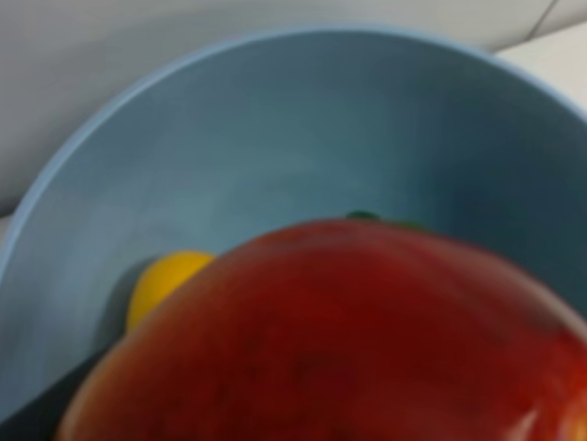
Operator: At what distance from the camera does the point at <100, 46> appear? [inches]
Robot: 9.1
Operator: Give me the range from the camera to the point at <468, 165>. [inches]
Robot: 10.3
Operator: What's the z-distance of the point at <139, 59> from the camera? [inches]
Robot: 9.7
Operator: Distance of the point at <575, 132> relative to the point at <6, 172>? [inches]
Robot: 8.7
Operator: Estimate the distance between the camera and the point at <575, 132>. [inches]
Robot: 9.1
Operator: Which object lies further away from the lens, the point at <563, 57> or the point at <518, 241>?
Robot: point at <563, 57>
